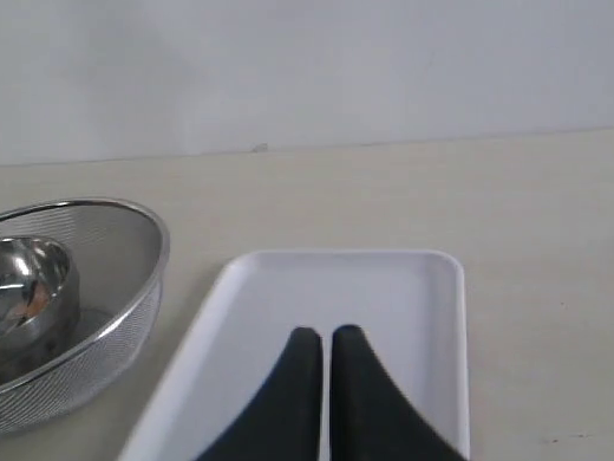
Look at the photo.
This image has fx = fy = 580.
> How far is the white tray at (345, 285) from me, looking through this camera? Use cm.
It's roughly 48.0 centimeters from the lens.
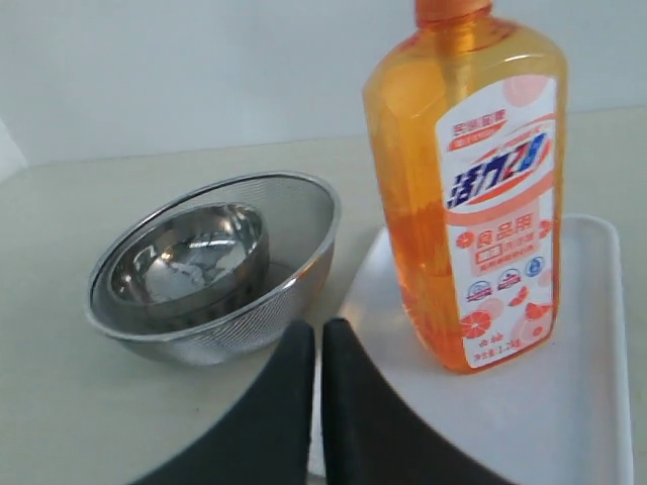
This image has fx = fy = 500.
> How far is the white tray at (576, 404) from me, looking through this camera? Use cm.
It's roughly 29.4 centimeters from the lens.
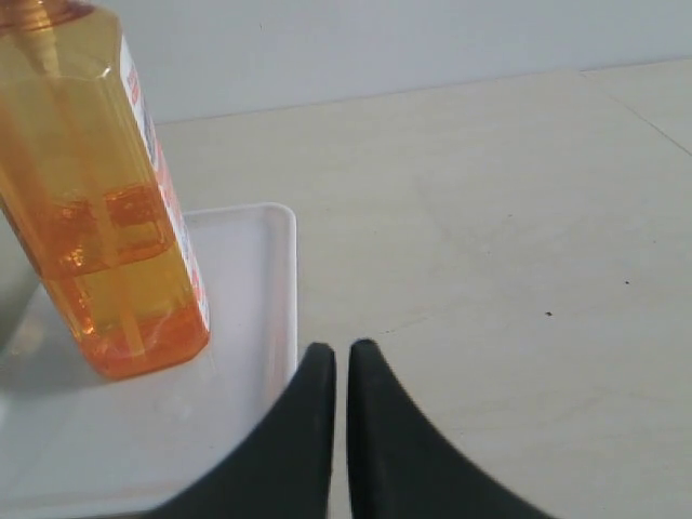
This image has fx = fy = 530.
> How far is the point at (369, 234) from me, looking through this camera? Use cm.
It's roughly 43.9 centimeters from the lens.
